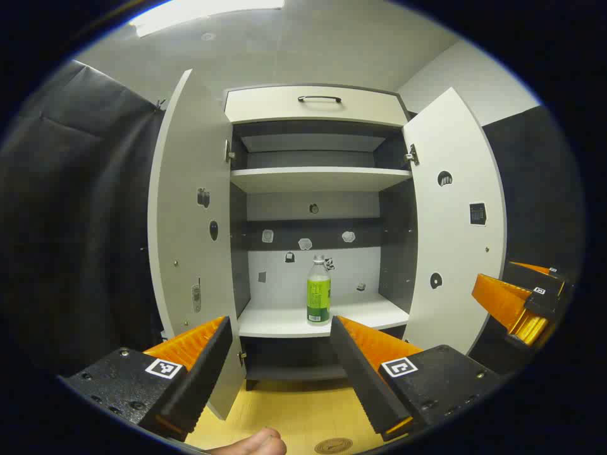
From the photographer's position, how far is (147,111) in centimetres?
53.9

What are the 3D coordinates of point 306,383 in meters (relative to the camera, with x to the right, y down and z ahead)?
(0.028, 0.525, 0.428)

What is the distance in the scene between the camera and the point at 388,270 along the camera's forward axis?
63.4cm

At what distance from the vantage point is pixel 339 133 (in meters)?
0.532

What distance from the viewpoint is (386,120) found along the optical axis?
1.462 feet

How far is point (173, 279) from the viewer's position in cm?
19.6

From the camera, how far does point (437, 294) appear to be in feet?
1.124

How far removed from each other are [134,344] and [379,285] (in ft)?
3.209

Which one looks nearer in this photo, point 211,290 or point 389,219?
point 211,290

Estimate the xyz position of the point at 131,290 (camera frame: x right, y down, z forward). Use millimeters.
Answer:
(-606, 258, 494)

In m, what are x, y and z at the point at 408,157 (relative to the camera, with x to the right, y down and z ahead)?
(0.275, -0.205, 0.444)

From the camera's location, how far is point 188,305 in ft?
0.723

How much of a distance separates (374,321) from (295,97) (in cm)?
70.9

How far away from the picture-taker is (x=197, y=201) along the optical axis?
27.3 cm

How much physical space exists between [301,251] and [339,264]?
146 mm

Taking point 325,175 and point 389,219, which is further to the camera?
point 389,219

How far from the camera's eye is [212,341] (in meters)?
0.098

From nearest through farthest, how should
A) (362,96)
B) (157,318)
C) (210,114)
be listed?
(210,114)
(362,96)
(157,318)

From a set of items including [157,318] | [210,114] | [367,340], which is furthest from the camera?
[157,318]

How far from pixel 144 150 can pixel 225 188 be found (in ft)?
1.839

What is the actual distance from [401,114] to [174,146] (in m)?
0.575

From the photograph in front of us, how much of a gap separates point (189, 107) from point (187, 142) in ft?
0.225
